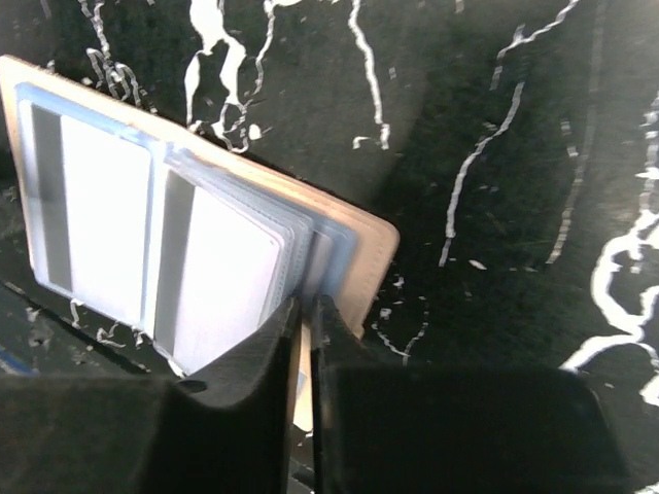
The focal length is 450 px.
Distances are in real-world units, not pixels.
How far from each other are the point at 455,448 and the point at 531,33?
0.10 meters

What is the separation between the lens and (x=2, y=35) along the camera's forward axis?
0.17 meters

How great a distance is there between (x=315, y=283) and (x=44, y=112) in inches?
4.69

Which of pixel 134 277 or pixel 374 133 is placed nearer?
pixel 374 133

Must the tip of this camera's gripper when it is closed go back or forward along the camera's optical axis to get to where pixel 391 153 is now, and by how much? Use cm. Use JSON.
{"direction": "back", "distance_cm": 2.2}

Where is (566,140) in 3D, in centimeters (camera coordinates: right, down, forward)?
(5.7, -2.6, 10.8)

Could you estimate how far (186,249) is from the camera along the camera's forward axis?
16.4cm

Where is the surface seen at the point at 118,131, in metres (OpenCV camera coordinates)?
(-0.075, -0.041, 0.158)

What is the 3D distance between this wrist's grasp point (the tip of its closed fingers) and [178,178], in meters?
0.06

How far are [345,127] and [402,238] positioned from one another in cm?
3.7

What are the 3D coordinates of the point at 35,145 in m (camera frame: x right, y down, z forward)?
(-0.114, -0.039, 0.172)

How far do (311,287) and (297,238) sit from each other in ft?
0.07

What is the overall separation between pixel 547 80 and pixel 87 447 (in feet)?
0.37

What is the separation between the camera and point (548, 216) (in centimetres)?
11.7

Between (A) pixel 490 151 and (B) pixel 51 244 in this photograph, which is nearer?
(A) pixel 490 151

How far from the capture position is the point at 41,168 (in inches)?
6.92

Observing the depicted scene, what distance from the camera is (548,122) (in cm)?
10.8

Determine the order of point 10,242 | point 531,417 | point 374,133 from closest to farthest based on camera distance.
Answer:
point 531,417 → point 374,133 → point 10,242

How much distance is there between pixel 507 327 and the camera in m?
0.14

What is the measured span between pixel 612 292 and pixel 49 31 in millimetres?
202

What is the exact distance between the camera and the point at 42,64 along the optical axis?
0.17 m

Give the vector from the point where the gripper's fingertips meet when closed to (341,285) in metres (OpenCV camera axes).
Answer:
(0.013, -0.006, 0.001)

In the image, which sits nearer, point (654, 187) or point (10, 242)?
point (654, 187)

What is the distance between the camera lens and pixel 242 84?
0.14m

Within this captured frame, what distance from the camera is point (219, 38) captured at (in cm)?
13.4

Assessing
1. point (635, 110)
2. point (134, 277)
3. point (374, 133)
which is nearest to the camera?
point (635, 110)

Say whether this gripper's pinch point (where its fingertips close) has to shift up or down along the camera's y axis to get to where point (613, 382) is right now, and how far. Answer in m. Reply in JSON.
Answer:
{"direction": "down", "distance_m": 0.020}
